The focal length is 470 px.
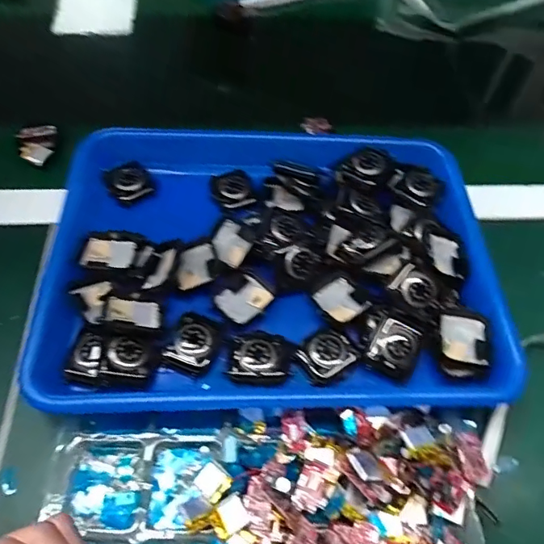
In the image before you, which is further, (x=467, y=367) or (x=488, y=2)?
(x=488, y=2)

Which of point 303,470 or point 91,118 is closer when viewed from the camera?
point 303,470

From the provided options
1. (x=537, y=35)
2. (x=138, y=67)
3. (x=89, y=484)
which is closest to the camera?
(x=89, y=484)

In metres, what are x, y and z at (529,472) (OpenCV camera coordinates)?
(0.252, 0.196, 0.460)

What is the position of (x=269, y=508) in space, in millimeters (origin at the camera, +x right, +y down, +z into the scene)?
(-1, 142, 282)

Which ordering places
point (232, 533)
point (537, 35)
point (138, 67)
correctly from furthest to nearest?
point (138, 67) → point (537, 35) → point (232, 533)

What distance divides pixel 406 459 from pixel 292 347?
0.103 meters

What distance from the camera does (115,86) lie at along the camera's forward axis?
1019mm

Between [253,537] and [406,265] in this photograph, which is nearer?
[253,537]

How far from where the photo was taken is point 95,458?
310 millimetres

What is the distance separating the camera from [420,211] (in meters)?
0.397

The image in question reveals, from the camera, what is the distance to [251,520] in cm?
27.5

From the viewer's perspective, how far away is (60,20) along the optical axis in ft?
2.485

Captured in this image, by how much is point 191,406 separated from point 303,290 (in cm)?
11.8

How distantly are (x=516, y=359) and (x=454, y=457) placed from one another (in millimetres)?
76

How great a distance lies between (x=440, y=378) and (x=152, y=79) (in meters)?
0.957

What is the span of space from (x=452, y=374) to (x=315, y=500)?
0.407 feet

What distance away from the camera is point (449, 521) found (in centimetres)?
28.5

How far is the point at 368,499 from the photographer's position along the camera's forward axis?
0.280m

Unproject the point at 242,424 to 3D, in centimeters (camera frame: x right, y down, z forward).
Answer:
(-2.0, 10.2, 31.5)

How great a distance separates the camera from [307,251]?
35.8 cm

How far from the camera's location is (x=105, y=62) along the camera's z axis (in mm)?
969

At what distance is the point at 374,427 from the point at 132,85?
3.160ft
